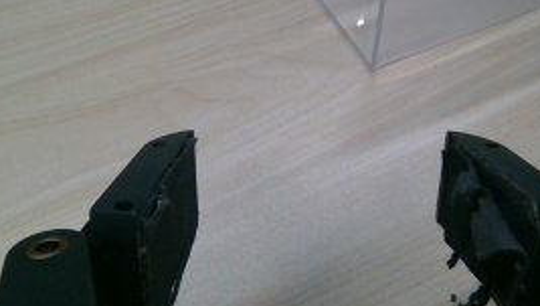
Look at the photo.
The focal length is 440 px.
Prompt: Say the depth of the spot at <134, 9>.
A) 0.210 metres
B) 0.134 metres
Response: A)

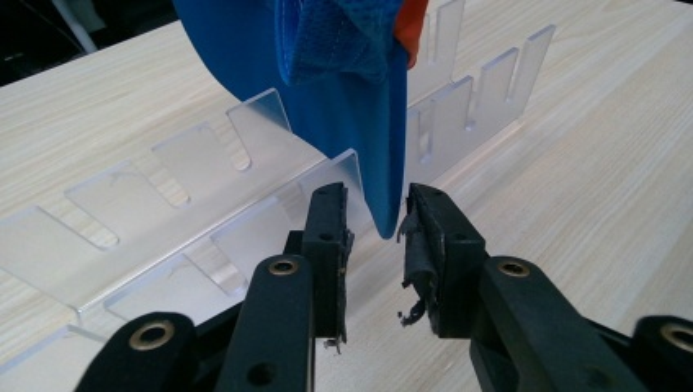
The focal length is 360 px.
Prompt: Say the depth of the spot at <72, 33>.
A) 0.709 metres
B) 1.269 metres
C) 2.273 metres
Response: B)

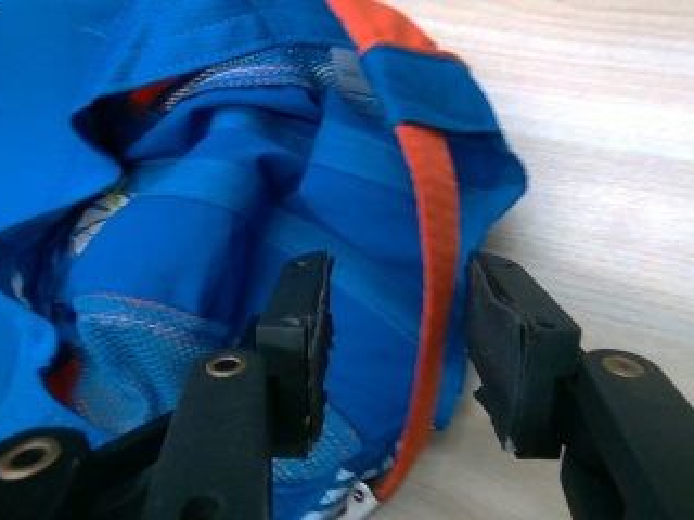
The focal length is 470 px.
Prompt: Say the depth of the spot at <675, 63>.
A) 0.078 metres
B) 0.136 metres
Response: B)

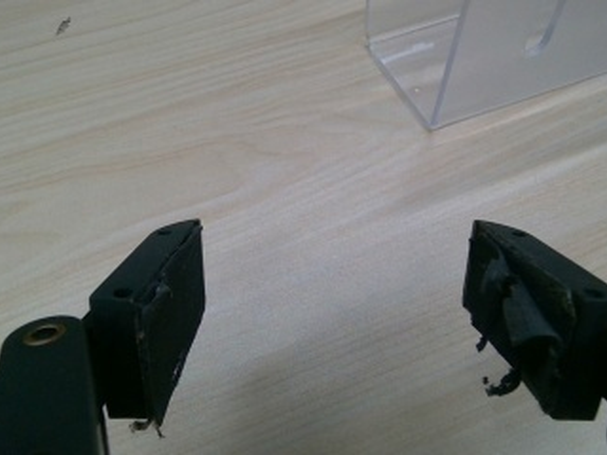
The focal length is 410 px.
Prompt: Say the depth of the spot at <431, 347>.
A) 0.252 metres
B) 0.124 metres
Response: B)

